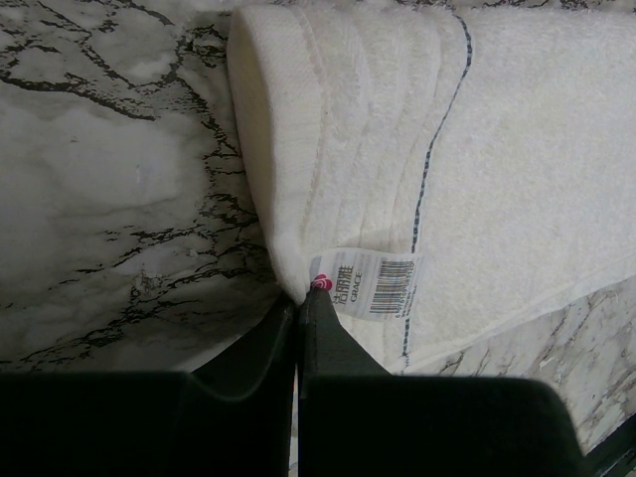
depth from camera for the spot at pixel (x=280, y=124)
112 mm
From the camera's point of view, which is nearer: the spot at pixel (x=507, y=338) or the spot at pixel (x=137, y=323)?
The spot at pixel (x=137, y=323)
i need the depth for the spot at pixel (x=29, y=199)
102 mm
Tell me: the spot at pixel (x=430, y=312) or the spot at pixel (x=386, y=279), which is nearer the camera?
The spot at pixel (x=386, y=279)
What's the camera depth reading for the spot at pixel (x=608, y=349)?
351 mm
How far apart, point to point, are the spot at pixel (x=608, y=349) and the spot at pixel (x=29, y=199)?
410 mm
